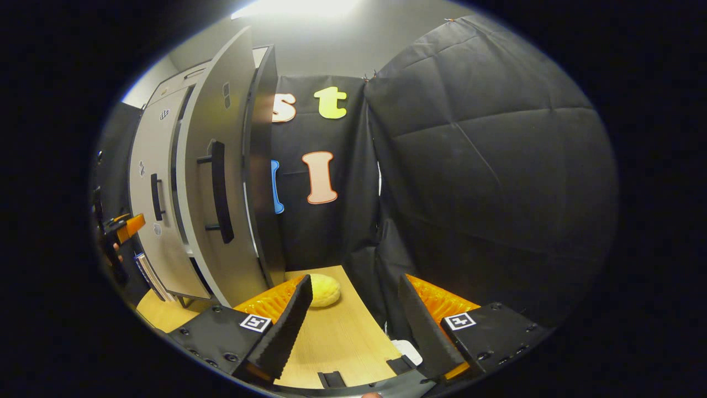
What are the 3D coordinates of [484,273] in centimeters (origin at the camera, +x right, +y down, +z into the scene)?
(40.3, 24.7, 40.3)

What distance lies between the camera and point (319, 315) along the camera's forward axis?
51.0cm

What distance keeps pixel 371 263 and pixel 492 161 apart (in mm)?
926

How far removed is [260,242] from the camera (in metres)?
0.401

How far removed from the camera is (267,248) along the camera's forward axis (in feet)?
1.493

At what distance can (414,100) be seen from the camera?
57.3cm

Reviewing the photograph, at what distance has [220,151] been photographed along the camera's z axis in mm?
165

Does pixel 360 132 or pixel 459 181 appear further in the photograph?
pixel 360 132

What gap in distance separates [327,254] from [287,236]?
27.0cm

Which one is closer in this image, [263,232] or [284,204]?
[263,232]

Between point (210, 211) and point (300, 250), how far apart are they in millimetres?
836

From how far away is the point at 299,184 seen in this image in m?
0.938

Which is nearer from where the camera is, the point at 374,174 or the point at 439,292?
the point at 439,292

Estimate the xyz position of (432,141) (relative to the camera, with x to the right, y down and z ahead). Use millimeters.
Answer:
(270, -239, 539)

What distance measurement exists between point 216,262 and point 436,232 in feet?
2.167

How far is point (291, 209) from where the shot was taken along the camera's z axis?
931 mm

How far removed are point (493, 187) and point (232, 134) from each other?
2.062 ft

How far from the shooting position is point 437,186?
564mm

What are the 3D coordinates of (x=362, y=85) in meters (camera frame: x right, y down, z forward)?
(0.056, -0.953, 1.013)

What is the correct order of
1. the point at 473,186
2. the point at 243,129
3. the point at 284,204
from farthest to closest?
the point at 284,204 > the point at 473,186 > the point at 243,129

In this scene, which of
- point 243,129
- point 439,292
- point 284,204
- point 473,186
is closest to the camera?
point 439,292

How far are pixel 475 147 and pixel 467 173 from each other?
91 mm

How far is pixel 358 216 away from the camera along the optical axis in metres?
1.052
